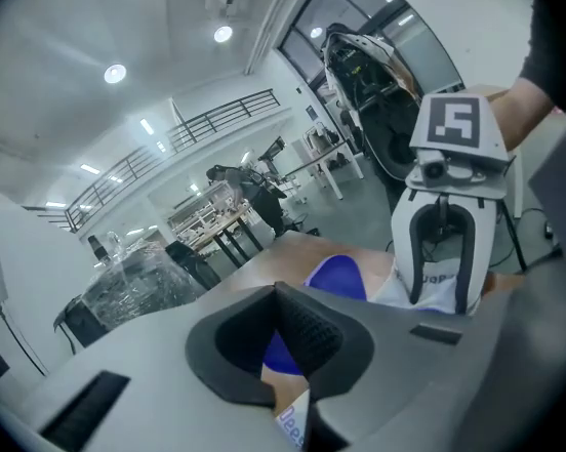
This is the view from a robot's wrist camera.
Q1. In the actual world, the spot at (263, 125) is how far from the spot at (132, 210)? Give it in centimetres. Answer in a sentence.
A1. The distance from the spot at (263, 125) to the spot at (132, 210) is 473.6 cm.

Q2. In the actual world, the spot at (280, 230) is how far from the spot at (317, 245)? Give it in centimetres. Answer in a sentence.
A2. The distance from the spot at (280, 230) to the spot at (317, 245) is 190.3 cm.

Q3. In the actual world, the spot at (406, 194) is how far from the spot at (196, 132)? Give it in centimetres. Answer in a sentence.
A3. The distance from the spot at (406, 194) to the spot at (196, 132) is 533.2 cm.

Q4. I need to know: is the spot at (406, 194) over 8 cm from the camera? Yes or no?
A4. yes

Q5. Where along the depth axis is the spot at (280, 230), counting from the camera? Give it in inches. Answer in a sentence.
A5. The distance from the camera to the spot at (280, 230) is 87.9 in.

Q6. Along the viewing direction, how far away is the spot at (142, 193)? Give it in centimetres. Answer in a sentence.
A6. The depth of the spot at (142, 193) is 295.9 cm.

